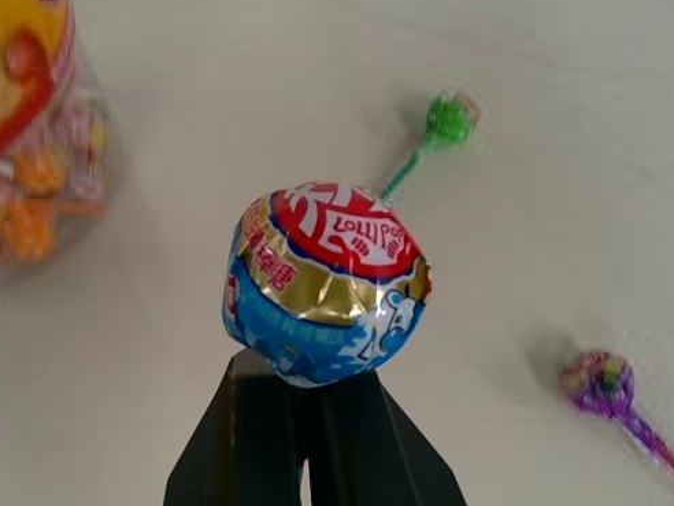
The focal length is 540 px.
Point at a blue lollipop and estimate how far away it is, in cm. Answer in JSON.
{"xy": [328, 283], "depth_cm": 6.7}
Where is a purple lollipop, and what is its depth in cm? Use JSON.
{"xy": [597, 383], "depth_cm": 20.0}
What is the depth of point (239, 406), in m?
0.07
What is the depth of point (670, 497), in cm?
20.3
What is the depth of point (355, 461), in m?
0.07
